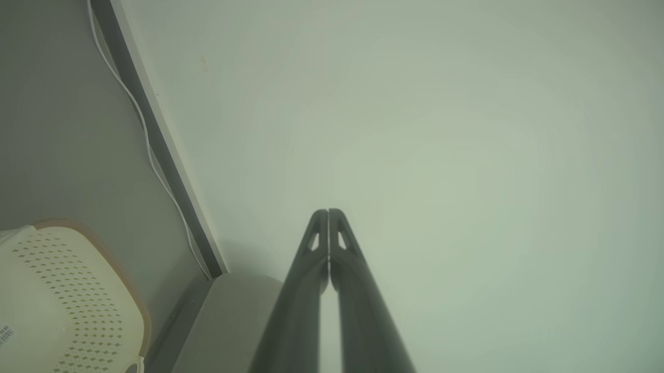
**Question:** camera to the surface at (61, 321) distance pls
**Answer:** 16.0 in.

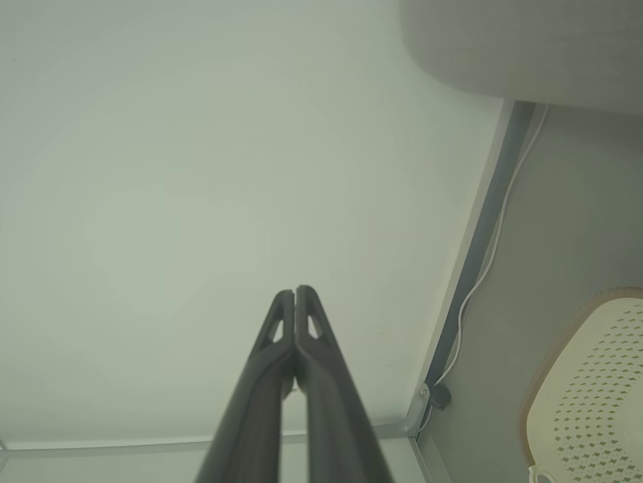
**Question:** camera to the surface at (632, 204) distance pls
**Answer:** 18.9 in.

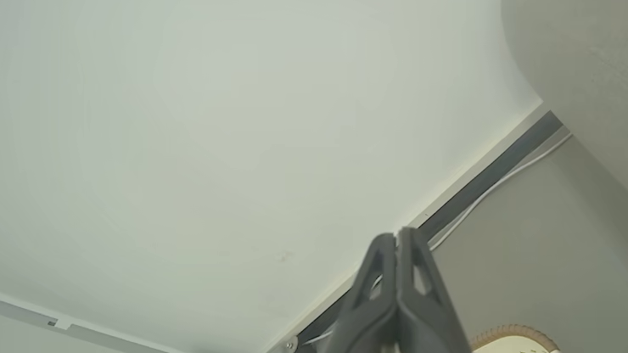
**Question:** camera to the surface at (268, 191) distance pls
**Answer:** 31.3 in.

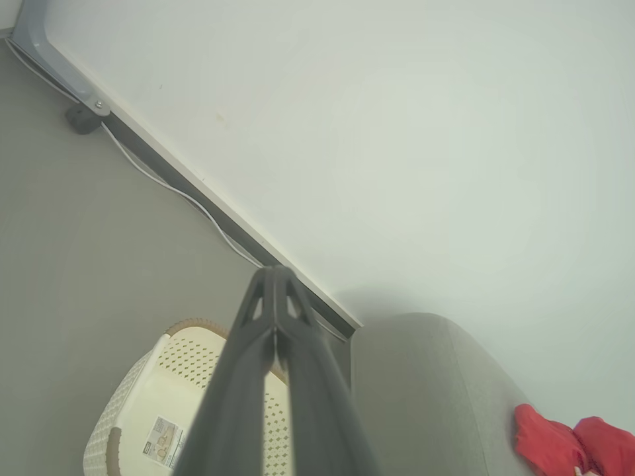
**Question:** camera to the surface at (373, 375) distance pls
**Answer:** 27.5 in.

